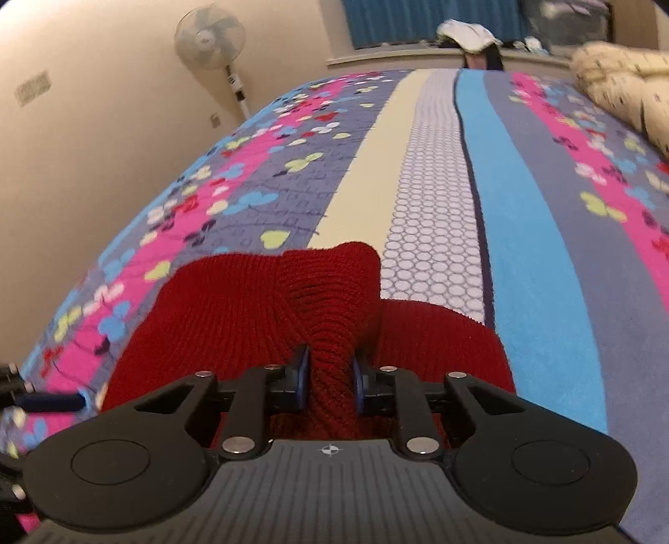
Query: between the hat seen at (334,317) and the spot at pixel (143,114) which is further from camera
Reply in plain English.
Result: Of the hat seen at (334,317) and the spot at pixel (143,114), the more remote from the camera is the spot at pixel (143,114).
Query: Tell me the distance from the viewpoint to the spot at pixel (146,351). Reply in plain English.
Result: Seen from the camera, the spot at pixel (146,351) lies at a depth of 17.5cm.
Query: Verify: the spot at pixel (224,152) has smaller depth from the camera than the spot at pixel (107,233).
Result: yes
